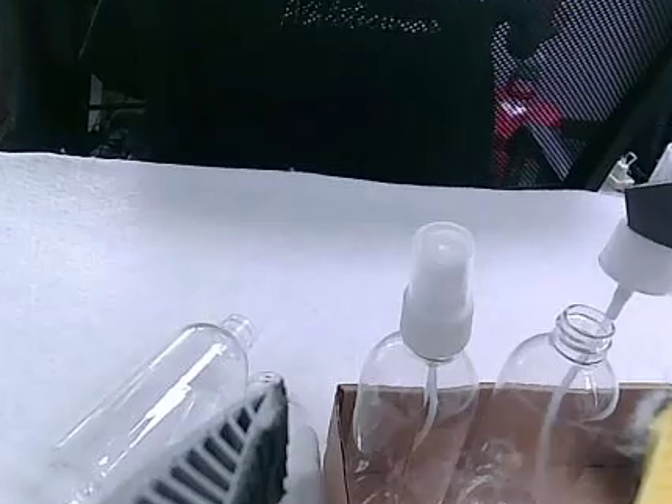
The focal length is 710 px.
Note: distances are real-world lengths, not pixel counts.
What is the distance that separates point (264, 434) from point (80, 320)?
22.2cm

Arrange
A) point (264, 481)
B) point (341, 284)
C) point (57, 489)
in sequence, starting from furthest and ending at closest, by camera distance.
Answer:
point (341, 284) → point (57, 489) → point (264, 481)

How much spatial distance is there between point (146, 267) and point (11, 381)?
7.8 cm

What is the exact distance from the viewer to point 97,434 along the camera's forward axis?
0.267 metres

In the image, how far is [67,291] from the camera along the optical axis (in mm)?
311

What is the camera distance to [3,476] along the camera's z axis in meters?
0.249

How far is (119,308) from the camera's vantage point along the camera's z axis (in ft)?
1.018

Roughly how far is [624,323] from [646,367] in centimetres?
2.7

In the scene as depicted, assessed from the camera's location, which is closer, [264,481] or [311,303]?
[264,481]

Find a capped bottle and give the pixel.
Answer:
(418, 400)

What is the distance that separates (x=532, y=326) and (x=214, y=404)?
0.161 m

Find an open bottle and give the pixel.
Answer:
(552,415)

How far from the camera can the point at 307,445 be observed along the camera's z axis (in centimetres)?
28.3

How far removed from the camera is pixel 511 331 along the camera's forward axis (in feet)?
1.132

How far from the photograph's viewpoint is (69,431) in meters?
0.266

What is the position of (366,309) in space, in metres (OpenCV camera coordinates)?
(0.015, 0.028, 0.337)

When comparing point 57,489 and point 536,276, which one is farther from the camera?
point 536,276

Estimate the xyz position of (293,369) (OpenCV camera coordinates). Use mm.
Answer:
(-19, 51, 306)

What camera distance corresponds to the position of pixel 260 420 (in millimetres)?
105
